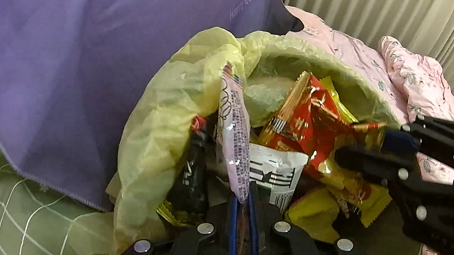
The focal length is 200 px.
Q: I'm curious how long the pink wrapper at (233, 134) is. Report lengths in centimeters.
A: 6
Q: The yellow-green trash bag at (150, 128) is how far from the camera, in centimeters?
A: 9
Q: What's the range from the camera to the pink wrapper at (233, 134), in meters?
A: 0.10
